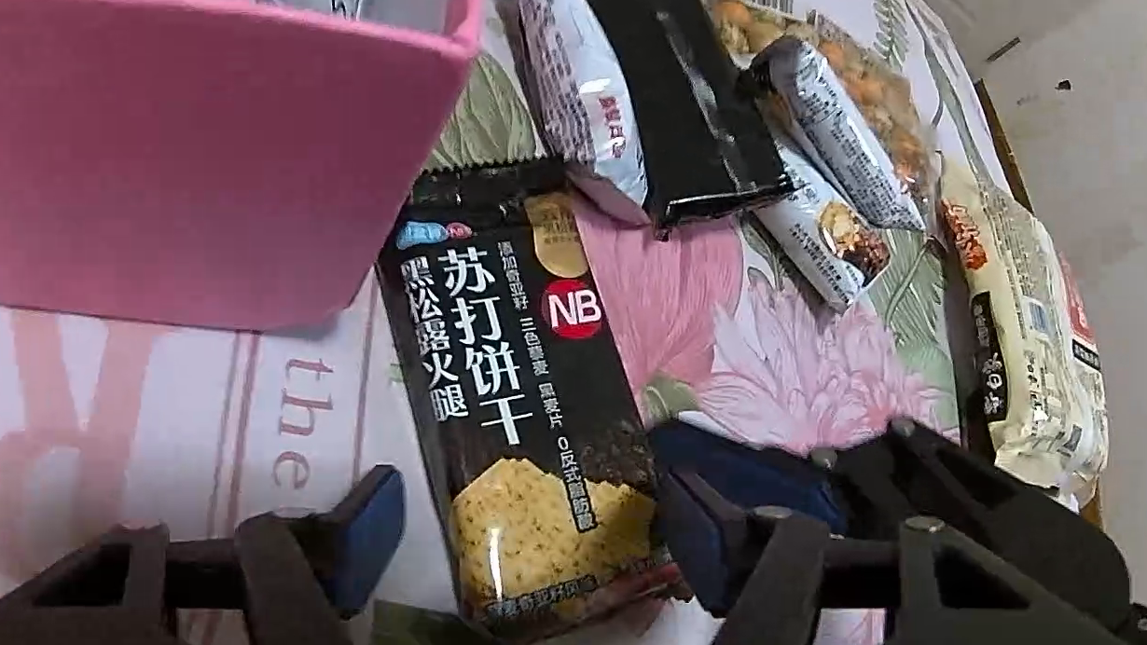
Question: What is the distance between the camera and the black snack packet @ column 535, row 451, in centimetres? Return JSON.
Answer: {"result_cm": 16.3}

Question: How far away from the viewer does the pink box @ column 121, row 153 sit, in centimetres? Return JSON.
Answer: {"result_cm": 9.0}

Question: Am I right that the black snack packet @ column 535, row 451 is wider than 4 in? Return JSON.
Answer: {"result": false}

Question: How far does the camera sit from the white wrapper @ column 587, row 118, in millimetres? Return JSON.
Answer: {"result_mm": 201}

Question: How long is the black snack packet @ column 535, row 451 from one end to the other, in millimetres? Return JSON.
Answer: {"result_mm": 119}

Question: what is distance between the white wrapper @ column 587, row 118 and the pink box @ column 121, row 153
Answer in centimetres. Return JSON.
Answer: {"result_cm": 14.1}

